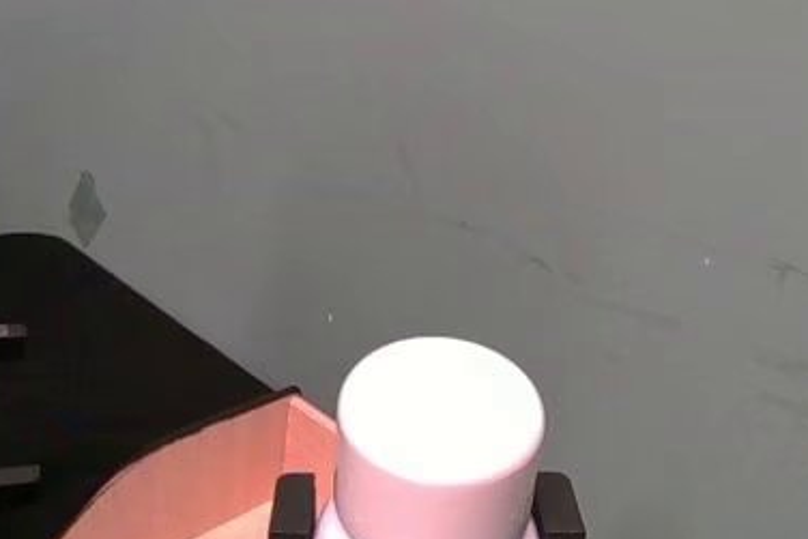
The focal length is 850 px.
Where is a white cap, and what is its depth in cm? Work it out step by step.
Pixel: (437, 428)
Edge pixels: (338, 455), (536, 461)
Size in pixels = sqrt((536 - 338)^2 + (461 - 455)^2) = 198 px
True size ≈ 3.1 cm
Distance = focal length * true size / size in pixels = 850 * 3.1 / 198 = 13.3 cm
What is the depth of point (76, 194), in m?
0.820
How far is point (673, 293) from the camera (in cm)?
40.1
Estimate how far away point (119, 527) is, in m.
0.330
